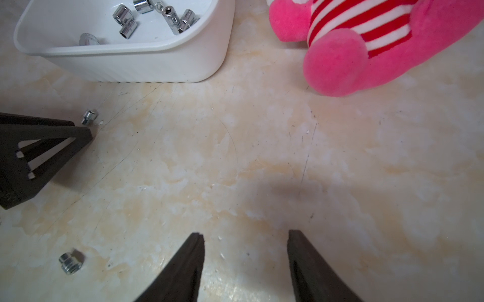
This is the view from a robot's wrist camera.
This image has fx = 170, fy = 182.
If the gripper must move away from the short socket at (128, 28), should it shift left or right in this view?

Right

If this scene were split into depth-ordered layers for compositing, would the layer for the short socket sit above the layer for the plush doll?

No

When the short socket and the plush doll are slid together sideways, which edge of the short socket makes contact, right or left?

Right

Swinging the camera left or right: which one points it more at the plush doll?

Right

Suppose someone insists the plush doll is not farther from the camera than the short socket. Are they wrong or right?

Right

